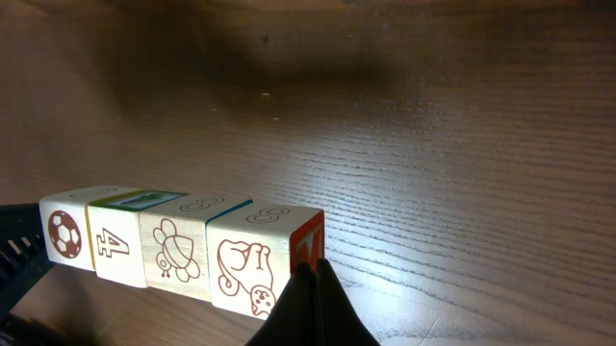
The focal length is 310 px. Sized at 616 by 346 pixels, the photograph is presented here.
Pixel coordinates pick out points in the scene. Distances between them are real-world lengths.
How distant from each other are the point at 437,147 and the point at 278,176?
0.104 m

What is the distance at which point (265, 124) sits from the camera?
21.3cm

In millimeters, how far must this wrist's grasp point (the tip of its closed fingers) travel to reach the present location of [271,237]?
18

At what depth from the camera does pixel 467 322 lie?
7.67 inches

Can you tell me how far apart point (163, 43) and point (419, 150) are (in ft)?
0.637

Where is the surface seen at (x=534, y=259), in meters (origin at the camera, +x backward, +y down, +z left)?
(-0.172, 0.049, -0.128)

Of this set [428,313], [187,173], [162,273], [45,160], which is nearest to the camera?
[162,273]

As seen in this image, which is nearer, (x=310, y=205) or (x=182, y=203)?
(x=182, y=203)

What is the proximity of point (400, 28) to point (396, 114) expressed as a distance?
0.046 m

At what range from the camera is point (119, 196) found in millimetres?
132

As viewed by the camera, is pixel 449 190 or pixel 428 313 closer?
pixel 449 190

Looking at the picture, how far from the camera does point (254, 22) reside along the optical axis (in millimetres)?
198

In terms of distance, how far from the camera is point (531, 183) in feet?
0.538

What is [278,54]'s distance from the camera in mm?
197

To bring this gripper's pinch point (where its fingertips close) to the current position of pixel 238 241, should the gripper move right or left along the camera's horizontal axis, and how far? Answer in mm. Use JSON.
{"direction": "left", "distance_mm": 21}

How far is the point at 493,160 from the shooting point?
0.168 metres

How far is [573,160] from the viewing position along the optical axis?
0.155 meters

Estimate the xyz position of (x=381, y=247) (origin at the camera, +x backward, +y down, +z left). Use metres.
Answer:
(-0.204, 0.050, -0.050)

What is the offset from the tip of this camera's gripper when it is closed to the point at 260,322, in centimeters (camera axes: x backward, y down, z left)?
(-16.5, 9.1, 3.7)

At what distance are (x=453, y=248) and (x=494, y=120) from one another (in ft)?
0.255

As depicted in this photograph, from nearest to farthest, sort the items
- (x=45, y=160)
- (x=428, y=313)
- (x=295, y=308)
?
1. (x=295, y=308)
2. (x=428, y=313)
3. (x=45, y=160)

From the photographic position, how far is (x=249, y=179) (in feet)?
0.748

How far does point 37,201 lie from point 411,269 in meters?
0.385

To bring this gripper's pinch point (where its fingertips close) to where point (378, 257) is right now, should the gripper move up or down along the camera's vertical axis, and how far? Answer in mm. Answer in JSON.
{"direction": "down", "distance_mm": 22}

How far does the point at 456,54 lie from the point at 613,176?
3.77 inches

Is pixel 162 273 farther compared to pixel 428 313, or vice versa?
pixel 428 313

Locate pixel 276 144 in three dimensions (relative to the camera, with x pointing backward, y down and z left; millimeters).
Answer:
(-213, -18, 19)
